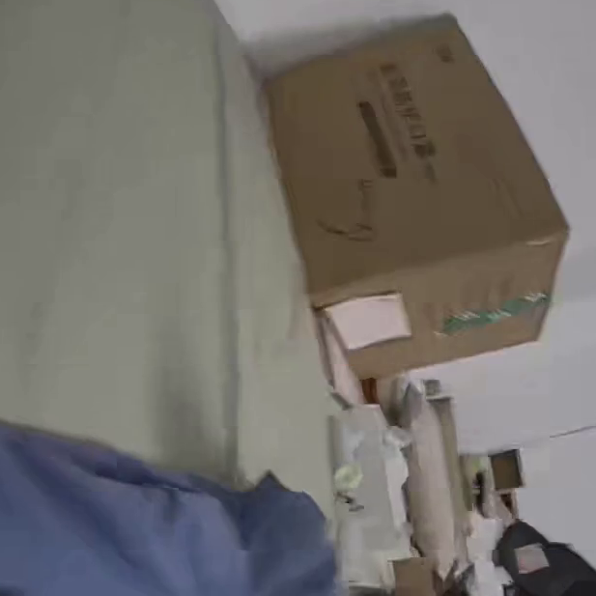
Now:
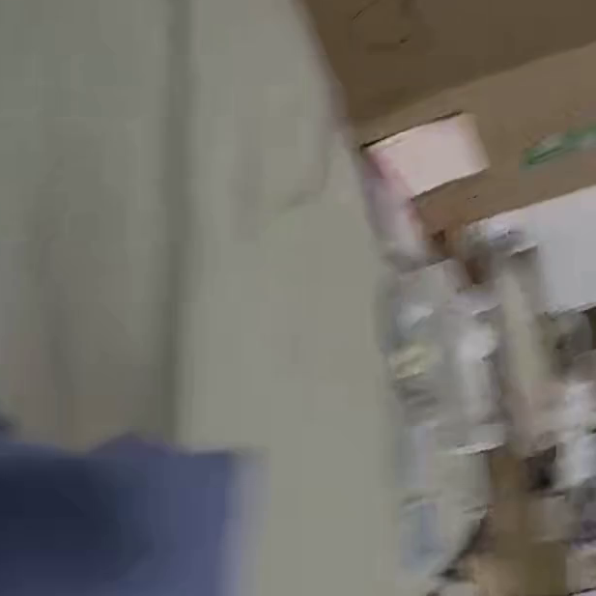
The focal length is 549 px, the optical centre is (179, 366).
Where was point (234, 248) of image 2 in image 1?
[253, 389]
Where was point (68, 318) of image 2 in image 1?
[194, 420]
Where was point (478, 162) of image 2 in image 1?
[405, 327]
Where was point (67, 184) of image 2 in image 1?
[191, 346]
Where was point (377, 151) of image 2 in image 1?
[326, 313]
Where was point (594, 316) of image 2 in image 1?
[505, 457]
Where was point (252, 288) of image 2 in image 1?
[260, 414]
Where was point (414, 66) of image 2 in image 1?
[366, 252]
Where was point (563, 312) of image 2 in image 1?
[476, 454]
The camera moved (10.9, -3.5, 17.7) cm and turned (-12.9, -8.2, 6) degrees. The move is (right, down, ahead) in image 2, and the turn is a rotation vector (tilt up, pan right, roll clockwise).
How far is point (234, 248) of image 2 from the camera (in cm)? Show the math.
In image 1: (253, 389)
Lens distortion: small
With the camera's turn undone = (253, 389) rotated by (12.9, 8.2, -6) degrees = (333, 250)
Parallax in x = 333 - 234 = 99 px
Pixels from centre = 333 - 179 = 154 px
Depth = (focal length * move right - pixels from centre * move ahead) / parallax = (549 * 10.9 - 154 * 17.7) / 99 = (5984.1 - 2725.8) / 99 = 3258.3 / 99 = 32.9 cm
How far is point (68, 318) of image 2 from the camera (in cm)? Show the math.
In image 1: (194, 420)
Lens distortion: small
With the camera's turn undone = (194, 420) rotated by (12.9, 8.2, -6) degrees = (273, 290)
Parallax in x = 273 - 68 = 205 px
Pixels from centre = 273 - 179 = 94 px
Depth = (focal length * move right - pixels from centre * move ahead) / parallax = (549 * 10.9 - 94 * 17.7) / 205 = (5984.1 - 1663.8) / 205 = 4320.3 / 205 = 21.1 cm
